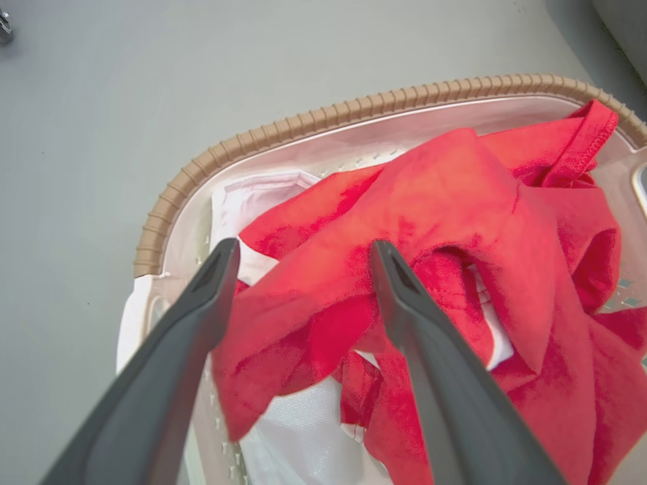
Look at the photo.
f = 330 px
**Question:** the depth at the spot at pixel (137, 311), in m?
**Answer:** 0.131

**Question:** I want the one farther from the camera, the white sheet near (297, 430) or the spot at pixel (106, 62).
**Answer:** spot at pixel (106, 62)

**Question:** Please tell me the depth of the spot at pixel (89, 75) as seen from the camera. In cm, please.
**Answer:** 31.8

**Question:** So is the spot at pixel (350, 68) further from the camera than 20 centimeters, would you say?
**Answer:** Yes

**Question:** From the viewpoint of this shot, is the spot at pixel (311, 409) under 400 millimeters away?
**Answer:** Yes

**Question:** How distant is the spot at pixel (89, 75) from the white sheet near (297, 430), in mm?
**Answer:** 389

